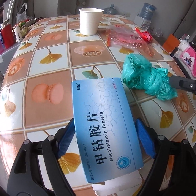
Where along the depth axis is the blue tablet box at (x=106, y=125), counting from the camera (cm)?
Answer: 9.4 cm
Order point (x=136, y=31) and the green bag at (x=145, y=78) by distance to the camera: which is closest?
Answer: the green bag at (x=145, y=78)
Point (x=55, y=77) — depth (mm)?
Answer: 154 mm
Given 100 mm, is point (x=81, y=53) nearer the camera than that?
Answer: no
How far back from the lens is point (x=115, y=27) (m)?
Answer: 0.259 m
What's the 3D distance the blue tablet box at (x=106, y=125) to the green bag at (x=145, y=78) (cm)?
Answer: 10.3 cm
